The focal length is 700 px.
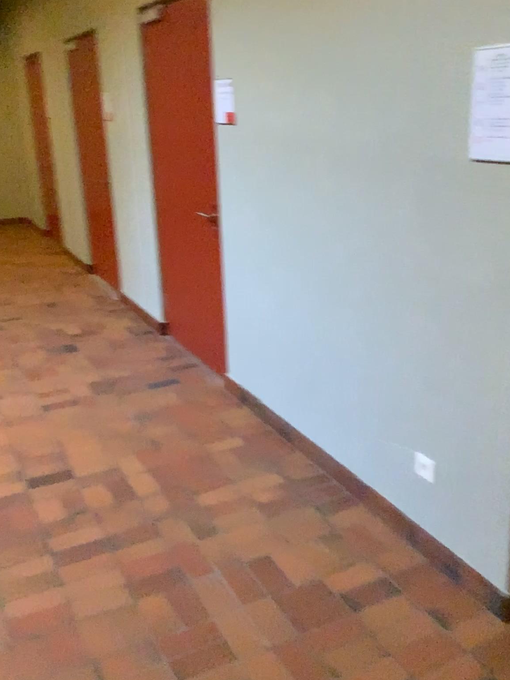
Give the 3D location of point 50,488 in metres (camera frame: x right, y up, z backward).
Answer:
(-0.88, -0.64, -3.08)

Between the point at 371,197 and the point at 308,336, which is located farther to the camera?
the point at 308,336

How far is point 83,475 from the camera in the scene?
3.18 meters

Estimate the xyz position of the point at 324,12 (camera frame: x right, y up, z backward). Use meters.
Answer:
(0.26, 1.23, -2.59)

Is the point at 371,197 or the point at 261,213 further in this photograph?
the point at 261,213

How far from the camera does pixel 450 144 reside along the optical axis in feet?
6.88

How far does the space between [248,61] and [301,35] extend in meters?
0.48

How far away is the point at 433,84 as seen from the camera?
2.11 m

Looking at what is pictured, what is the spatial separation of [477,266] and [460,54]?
24.1 inches

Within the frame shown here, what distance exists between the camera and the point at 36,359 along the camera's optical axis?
464cm

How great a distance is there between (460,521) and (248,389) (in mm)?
1715

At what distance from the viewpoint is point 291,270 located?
3.19 meters

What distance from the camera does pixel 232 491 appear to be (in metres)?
3.02

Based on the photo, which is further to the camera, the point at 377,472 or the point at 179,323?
the point at 179,323

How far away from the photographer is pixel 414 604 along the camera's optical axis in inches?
91.4

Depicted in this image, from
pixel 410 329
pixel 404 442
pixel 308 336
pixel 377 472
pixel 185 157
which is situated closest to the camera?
pixel 410 329

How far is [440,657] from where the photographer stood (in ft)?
6.91

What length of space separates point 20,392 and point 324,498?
2058 millimetres

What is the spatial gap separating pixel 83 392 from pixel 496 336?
2.66 meters

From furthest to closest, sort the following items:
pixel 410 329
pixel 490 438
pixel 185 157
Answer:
pixel 185 157 > pixel 410 329 > pixel 490 438

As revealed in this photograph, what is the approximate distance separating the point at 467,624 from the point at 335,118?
1829mm

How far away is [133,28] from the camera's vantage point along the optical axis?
4.47 meters

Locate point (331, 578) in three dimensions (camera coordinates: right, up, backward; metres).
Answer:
(0.27, -0.82, -2.47)
